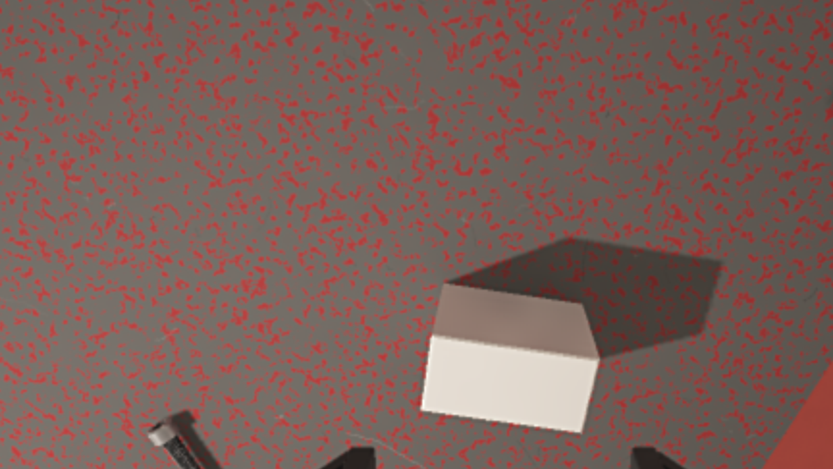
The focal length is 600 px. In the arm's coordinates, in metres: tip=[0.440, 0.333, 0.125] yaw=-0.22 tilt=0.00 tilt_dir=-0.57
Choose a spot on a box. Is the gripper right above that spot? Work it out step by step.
Box: pixel (510, 359)
Going straight down, the gripper lands at: (500, 262)
Error right in the picture ≈ 0.003 m
Error up in the picture ≈ -0.021 m
Picture right, in the arm's axes = (cos(yaw), sin(yaw)) = (cos(-0.22), sin(-0.22)) = (0.976, -0.218)
Picture up, in the arm's axes = (-sin(yaw), cos(yaw)) = (0.218, 0.976)
Move = error right × picture right + error up × picture up = 0.003 × (0.976, -0.218) + (-0.021) × (0.218, 0.976) = (-0.002, -0.021) m
Target = tip + move = (0.440, 0.333) + (-0.002, -0.021) = (0.438, 0.312) m
Distance to move = √((-0.002)² + (-0.021)²) = 0.021 m
Lined up (within 0.02 m)? 0.021 ≥ 0.02, so no
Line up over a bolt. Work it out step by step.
Bolt: pixel (180, 454)
Going straight down, the gripper lands at: (500, 262)
Error right in the picture ≈ -0.160 m
Error up in the picture ≈ -0.097 m
Picture right, in the arm's axes = (cos(yaw), sin(yaw)) = (cos(-0.22), sin(-0.22)) = (0.976, -0.218)
Picture up, in the arm's axes = (-sin(yaw), cos(yaw)) = (0.218, 0.976)
Move = error right × picture right + error up × picture up = -0.160 × (0.976, -0.218) + (-0.097) × (0.218, 0.976) = (-0.177, -0.060) m
Target = tip + move = (0.440, 0.333) + (-0.177, -0.060) = (0.263, 0.273) m
Distance to move = √((-0.177)² + (-0.060)²) = 0.187 m
Lined up before the move (within 0.02 m)? 0.187 ≥ 0.02, so no
